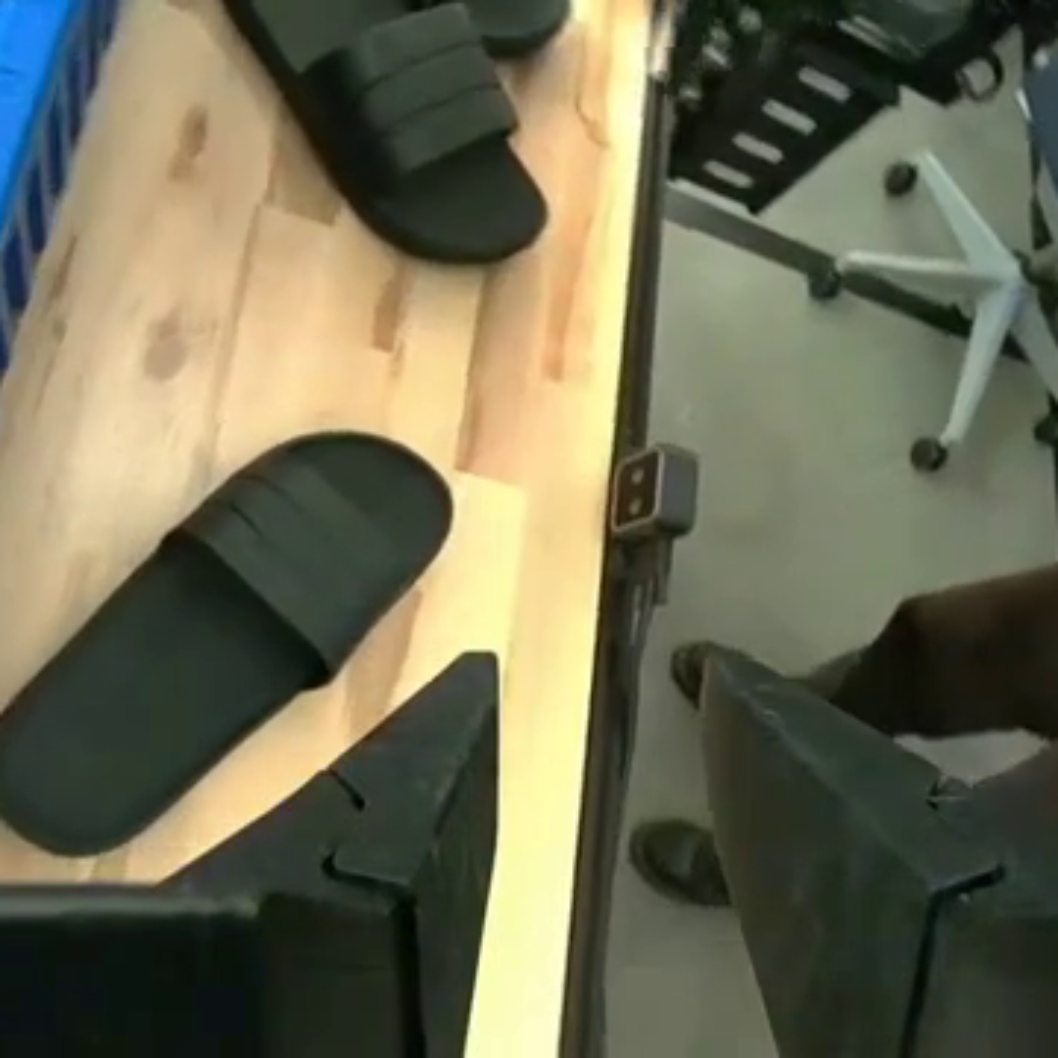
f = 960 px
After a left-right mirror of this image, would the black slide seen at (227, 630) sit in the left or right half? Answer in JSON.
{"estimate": "right"}
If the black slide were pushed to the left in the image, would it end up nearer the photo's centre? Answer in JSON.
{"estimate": "no"}
